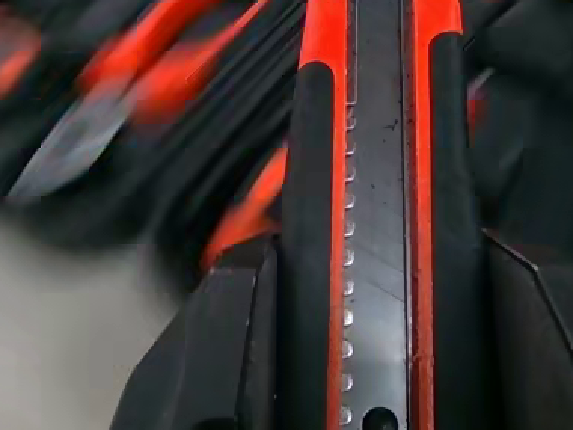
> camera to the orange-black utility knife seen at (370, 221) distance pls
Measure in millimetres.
~94 mm
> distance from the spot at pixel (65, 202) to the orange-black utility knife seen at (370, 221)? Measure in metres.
~0.12 m
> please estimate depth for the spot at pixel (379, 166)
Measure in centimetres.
~10 cm
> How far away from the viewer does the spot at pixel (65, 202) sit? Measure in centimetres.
~19 cm
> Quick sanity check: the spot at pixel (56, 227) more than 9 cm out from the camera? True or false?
true
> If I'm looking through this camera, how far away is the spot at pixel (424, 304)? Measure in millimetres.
~86 mm
